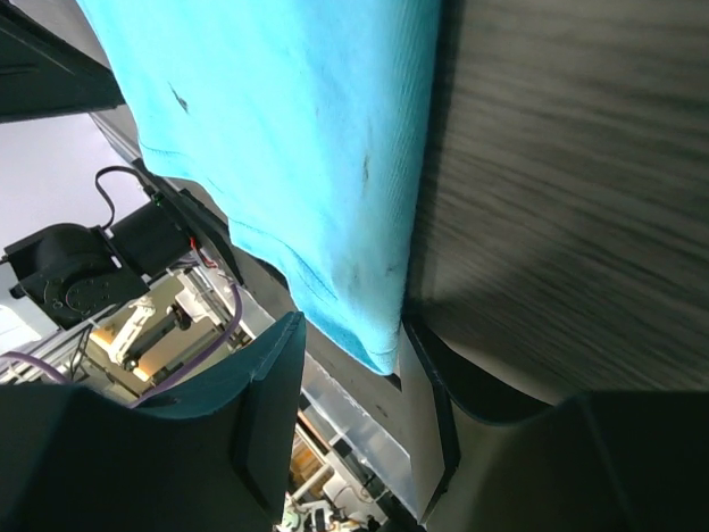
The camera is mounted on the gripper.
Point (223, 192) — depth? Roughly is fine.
21 cm from the camera.
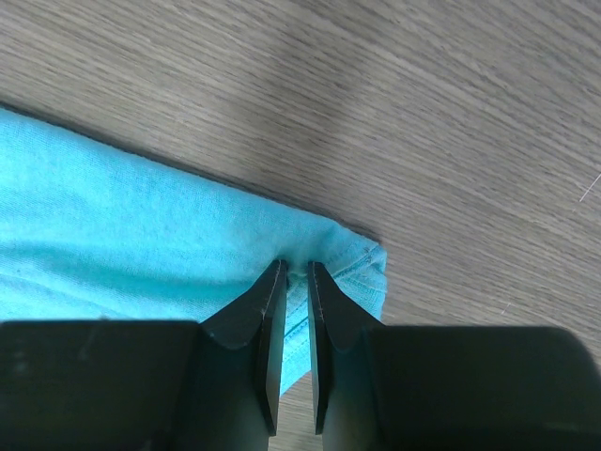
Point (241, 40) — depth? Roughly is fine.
12 cm from the camera.
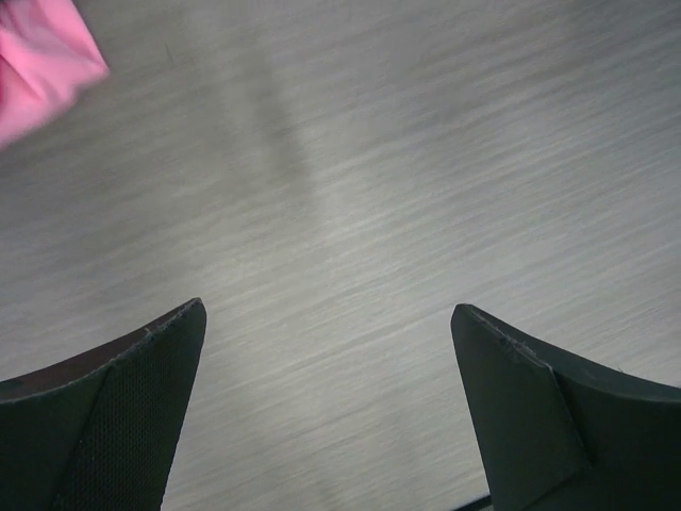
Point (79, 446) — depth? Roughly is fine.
7 cm from the camera.
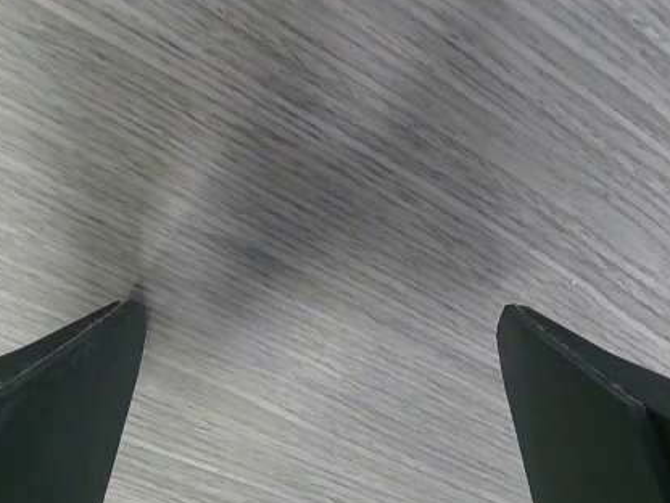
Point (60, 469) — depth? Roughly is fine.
11 cm from the camera.
